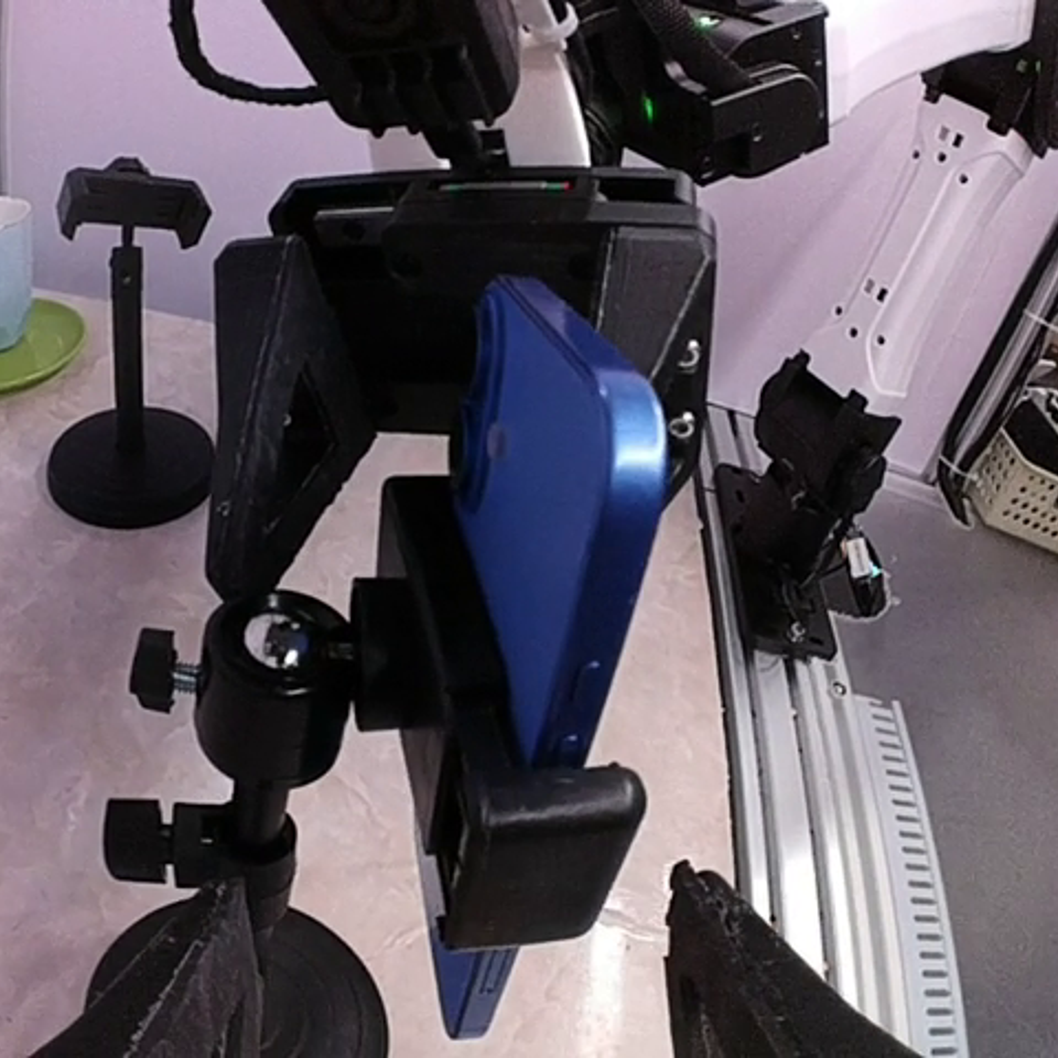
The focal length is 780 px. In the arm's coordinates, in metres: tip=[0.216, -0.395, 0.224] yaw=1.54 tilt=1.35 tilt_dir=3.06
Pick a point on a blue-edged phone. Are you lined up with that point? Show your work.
Blue-edged phone: at (565, 461)
Where the gripper would land if lowered straight down: (461, 916)
Gap right in the picture ≈ 0.002 m
Gap up in the picture ≈ 0.027 m
Picture right, in the arm's axes = (cos(yaw), sin(yaw)) = (cos(1.54), sin(1.54)) = (0.031, 1.000)
Picture up, in the arm's axes = (-sin(yaw), cos(yaw)) = (-1.000, 0.031)
Move = gap right × picture right + gap up × picture up = 0.002 × (0.031, 1.000) + 0.027 × (-1.000, 0.031) = (-0.027, 0.003) m
Target = tip + move = (0.216, -0.395) + (-0.027, 0.003) = (0.189, -0.392) m
Length of the move = √((-0.027)² + 0.003²) = 0.027 m
Lined up (within 0.02 m)? 0.027 ≥ 0.02, so no
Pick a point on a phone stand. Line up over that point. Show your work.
Phone stand: at (128, 468)
Where the gripper would land if lowered straight down: (461, 916)
Gap right in the picture ≈ -0.168 m
Gap up in the picture ≈ 0.342 m
Picture right, in the arm's axes = (cos(yaw), sin(yaw)) = (cos(1.54), sin(1.54)) = (0.031, 1.000)
Picture up, in the arm's axes = (-sin(yaw), cos(yaw)) = (-1.000, 0.031)
Move = gap right × picture right + gap up × picture up = -0.168 × (0.031, 1.000) + 0.342 × (-1.000, 0.031) = (-0.347, -0.157) m
Target = tip + move = (0.216, -0.395) + (-0.347, -0.157) = (-0.131, -0.552) m
Length of the move = √((-0.347)² + (-0.157)²) = 0.381 m
Lined up already (within 0.02 m)? 0.381 ≥ 0.02, so no
